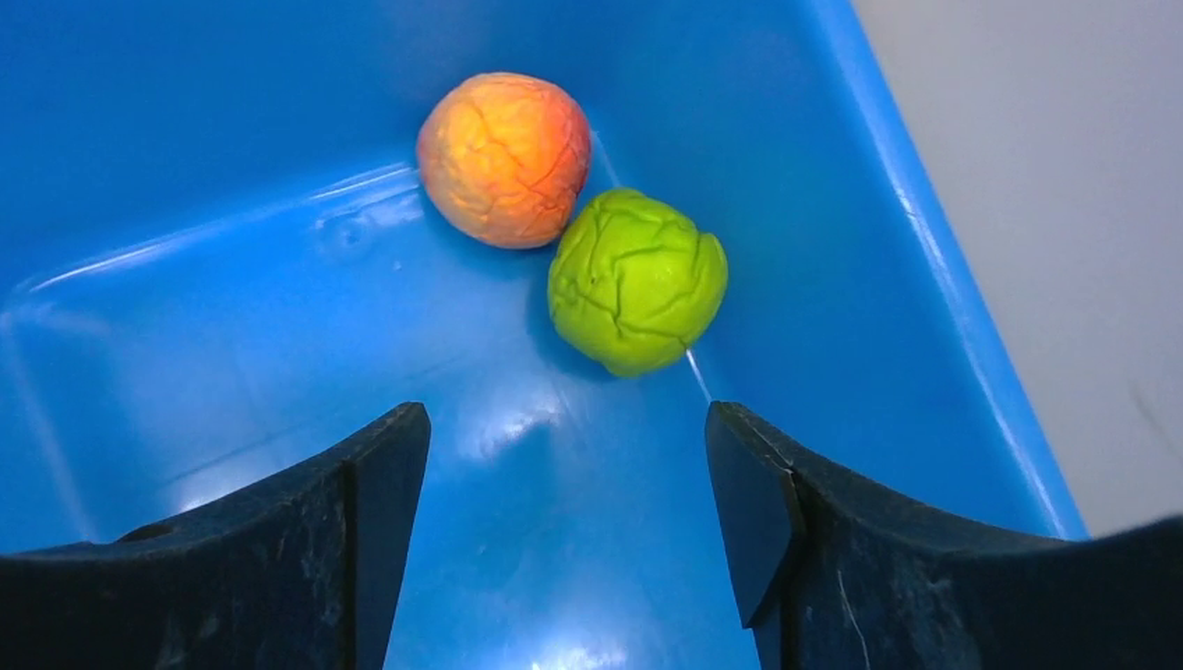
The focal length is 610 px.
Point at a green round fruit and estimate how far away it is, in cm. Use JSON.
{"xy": [638, 268], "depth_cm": 20.8}
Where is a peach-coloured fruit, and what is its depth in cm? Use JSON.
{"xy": [502, 150], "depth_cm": 20.5}
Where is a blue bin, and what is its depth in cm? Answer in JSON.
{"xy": [253, 296], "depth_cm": 22.9}
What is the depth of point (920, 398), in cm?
18.6
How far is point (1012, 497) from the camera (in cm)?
17.1
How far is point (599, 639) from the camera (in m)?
0.25
